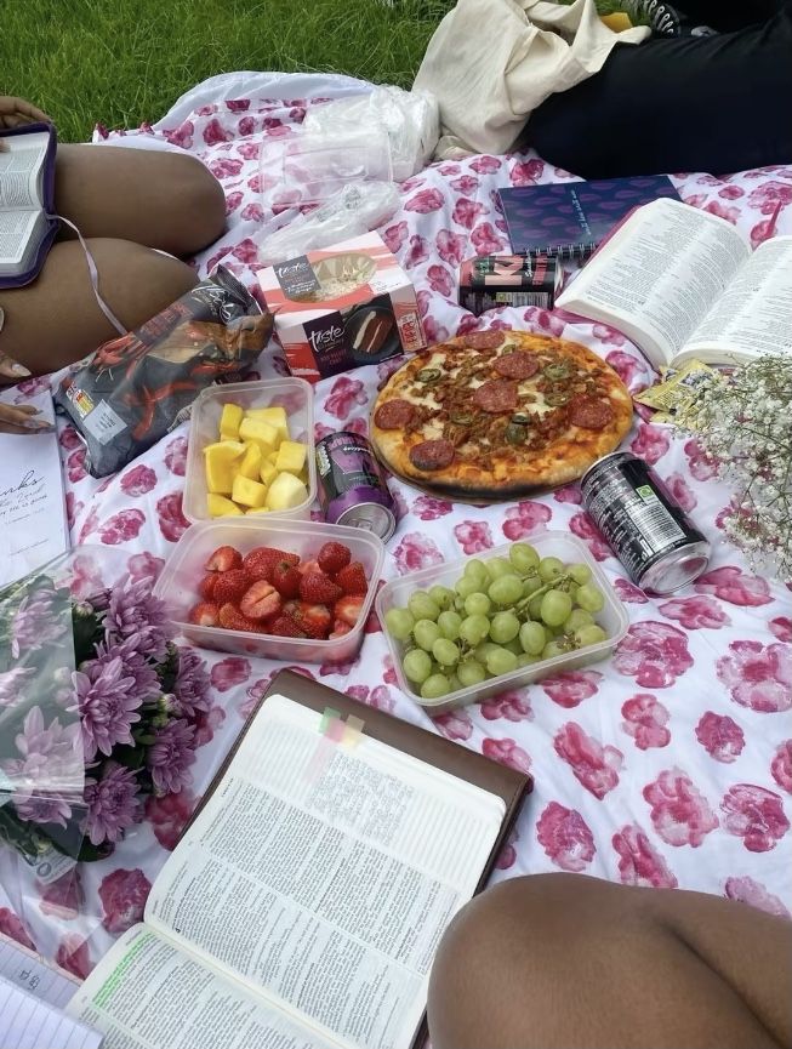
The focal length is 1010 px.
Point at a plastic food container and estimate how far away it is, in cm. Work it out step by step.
Position in the image: (522, 674)
Edge pixels: (388, 640), (619, 602)
Span in the image = √((619 - 388)² + (640 - 602)²) = 234 px
True span ≈ 19.3 cm
Distance from the camera = focal length × true span / span in the image = 1010 × 19.3 / 234 = 83.3 cm
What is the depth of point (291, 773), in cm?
78.8
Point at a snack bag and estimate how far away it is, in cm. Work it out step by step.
Position in the image: (163, 370)
Edge pixels: (80, 435), (252, 297)
Span in the image = √((252 - 80)² + (435 - 297)²) = 221 px
True span ≈ 21.6 cm
Distance from the camera = focal length × true span / span in the image = 1010 × 21.6 / 221 = 98.7 cm
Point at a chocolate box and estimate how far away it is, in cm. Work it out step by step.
Position in the image: (342, 307)
Edge pixels: (269, 309), (417, 304)
Span in the image = √((417 - 269)² + (309 - 304)²) = 148 px
True span ≈ 15.1 cm
Distance from the camera = focal length × true span / span in the image = 1010 × 15.1 / 148 = 103.0 cm
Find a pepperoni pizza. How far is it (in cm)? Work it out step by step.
Position in the image: (499, 415)
Edge pixels: (370, 429), (630, 400)
Span in the image = √((630 - 370)² + (429 - 400)²) = 262 px
True span ≈ 25.0 cm
Distance from the camera = focal length × true span / span in the image = 1010 × 25.0 / 262 = 96.4 cm
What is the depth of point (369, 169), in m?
1.244
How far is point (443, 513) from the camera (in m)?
0.943
